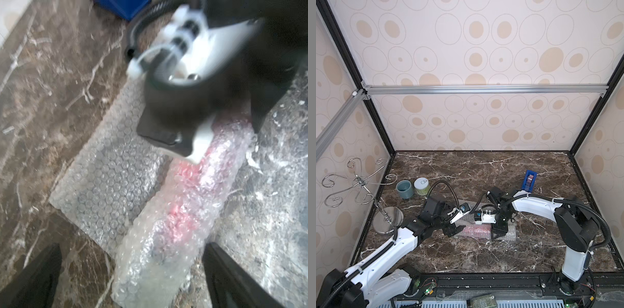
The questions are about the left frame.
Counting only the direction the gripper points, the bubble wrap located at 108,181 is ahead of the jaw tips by 13.3 cm.
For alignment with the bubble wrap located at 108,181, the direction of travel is left.
